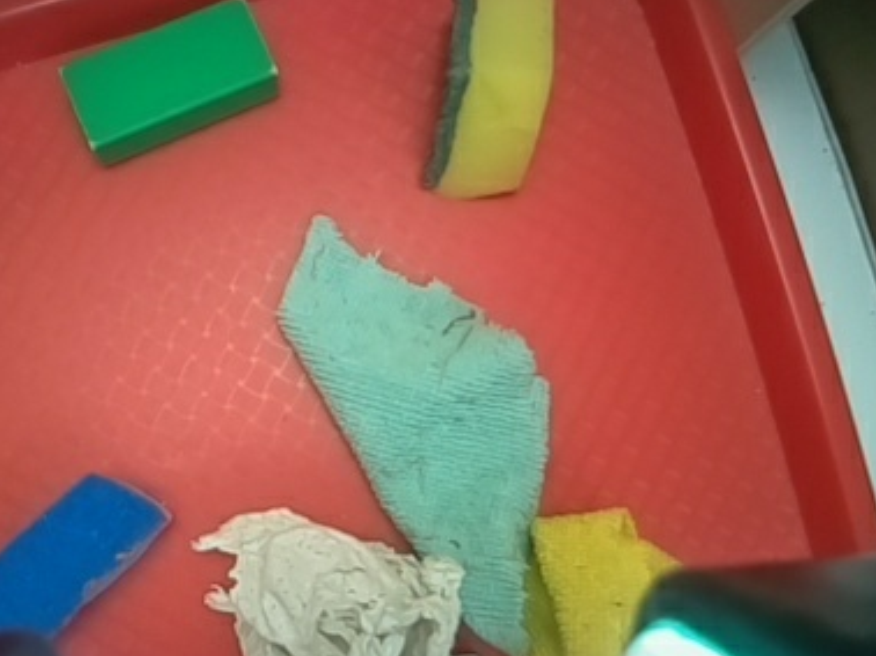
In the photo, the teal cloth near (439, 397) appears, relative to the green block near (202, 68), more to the right.
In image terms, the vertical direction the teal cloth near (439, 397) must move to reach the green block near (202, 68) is up.
